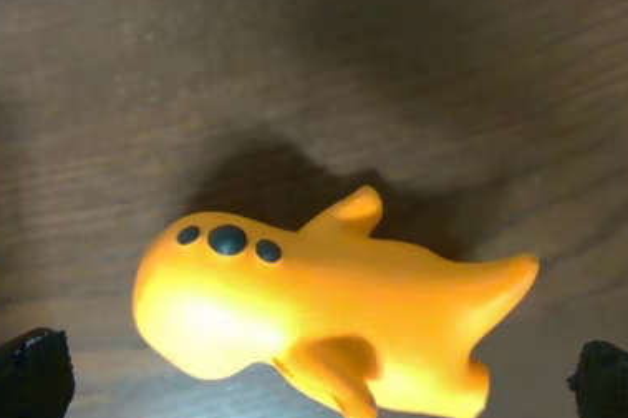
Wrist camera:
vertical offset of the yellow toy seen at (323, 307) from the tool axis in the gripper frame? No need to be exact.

down 5 centimetres

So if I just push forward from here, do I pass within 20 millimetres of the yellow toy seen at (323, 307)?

no

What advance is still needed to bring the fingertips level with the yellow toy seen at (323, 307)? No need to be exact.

8 centimetres

